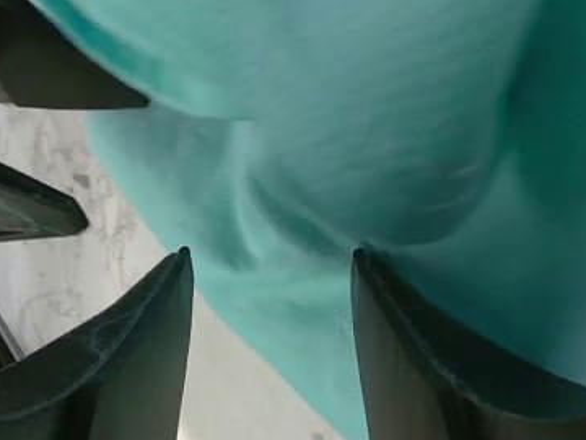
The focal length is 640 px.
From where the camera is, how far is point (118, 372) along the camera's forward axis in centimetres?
8.4

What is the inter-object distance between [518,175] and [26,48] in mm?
157

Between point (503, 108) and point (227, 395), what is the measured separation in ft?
0.623

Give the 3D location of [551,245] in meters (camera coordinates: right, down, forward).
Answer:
(0.050, 0.005, 0.124)

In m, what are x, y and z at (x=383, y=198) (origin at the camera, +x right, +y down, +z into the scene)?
(0.019, -0.005, 0.137)

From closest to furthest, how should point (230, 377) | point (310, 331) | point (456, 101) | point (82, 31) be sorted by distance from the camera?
1. point (456, 101)
2. point (82, 31)
3. point (310, 331)
4. point (230, 377)

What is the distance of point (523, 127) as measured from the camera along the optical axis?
12.3 centimetres

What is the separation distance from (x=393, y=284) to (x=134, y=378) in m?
0.052

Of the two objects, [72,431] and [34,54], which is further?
[34,54]

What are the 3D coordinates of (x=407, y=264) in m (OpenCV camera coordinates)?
(0.026, 0.010, 0.145)

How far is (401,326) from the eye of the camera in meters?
0.100

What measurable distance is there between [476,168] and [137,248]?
20.6cm

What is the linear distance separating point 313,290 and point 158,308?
0.067 metres

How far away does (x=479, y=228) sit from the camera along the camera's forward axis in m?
0.134

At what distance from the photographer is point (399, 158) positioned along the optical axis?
131 millimetres

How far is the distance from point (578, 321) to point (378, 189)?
0.046 meters

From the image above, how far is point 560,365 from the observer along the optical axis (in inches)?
5.04

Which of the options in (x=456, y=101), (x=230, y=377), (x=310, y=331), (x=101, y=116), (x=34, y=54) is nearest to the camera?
(x=456, y=101)

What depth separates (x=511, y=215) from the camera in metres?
0.129

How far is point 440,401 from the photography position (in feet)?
0.238

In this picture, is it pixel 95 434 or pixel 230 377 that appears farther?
pixel 230 377

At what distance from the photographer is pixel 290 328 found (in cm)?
18.5

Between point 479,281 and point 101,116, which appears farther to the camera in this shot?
point 101,116
